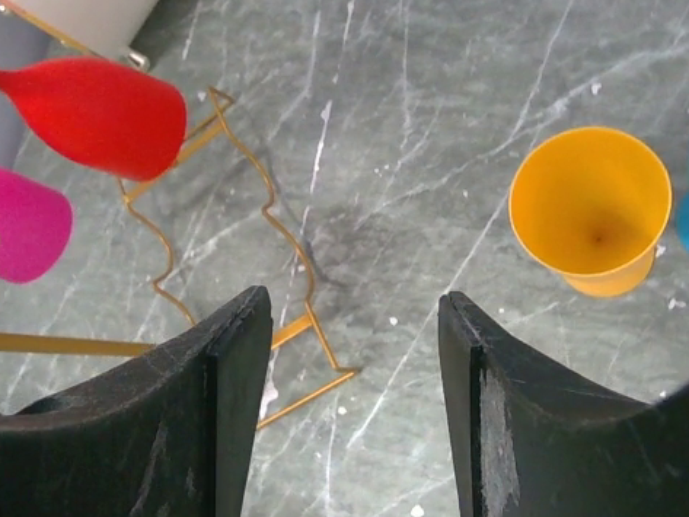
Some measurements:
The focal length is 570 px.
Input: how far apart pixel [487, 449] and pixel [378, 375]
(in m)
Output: 0.440 m
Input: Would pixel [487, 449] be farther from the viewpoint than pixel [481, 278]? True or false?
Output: false
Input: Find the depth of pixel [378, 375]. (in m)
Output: 0.518 m
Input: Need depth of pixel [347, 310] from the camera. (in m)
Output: 0.542 m
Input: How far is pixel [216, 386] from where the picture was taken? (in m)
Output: 0.099 m
